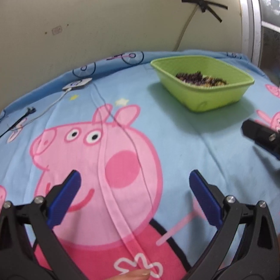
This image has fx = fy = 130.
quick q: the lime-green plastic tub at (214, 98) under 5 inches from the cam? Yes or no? No
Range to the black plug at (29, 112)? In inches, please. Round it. Roughly 12 inches
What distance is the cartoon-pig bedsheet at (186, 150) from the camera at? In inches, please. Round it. Roughly 6 inches
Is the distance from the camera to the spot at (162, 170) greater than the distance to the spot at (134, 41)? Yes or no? No
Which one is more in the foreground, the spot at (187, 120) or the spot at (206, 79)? The spot at (187, 120)
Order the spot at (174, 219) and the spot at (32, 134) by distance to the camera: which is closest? The spot at (174, 219)
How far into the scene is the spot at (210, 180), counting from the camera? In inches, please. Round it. Roughly 5 inches
